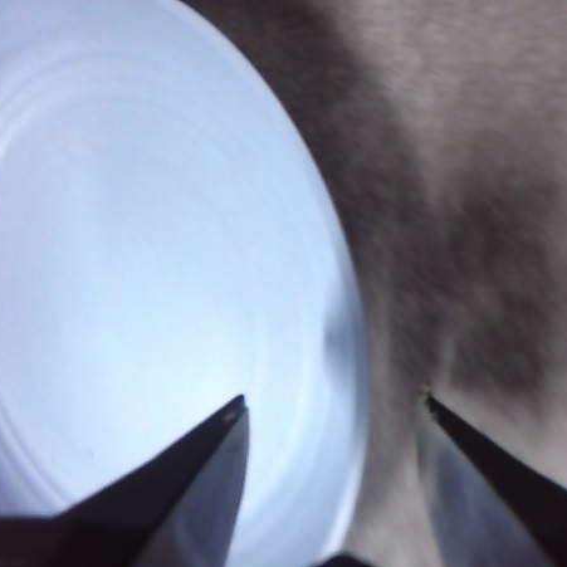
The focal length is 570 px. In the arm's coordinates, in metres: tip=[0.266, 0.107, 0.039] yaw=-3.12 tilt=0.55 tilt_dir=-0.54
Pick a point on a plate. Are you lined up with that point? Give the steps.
Plate: at (137, 263)
Going straight down, the gripper lands at: (390, 402)
Error right in the image ≈ -0.078 m
Error up in the image ≈ 0.036 m
Image right, in the arm's axes = (cos(yaw), sin(yaw)) = (cos(-3.12), sin(-3.12)) = (-1.000, -0.022)
Image up, in the arm's axes = (-sin(yaw), cos(yaw)) = (0.022, -1.000)
Move = error right × image right + error up × image up = -0.078 × (-1.000, -0.022) + 0.036 × (0.022, -1.000) = (0.079, -0.034) m
Target = tip + move = (0.266, 0.107) + (0.079, -0.034) = (0.345, 0.073) m
Distance to move = √(0.079² + (-0.034)²) = 0.086 m
Lined up (within 0.02 m)? 0.086 ≥ 0.02, so no
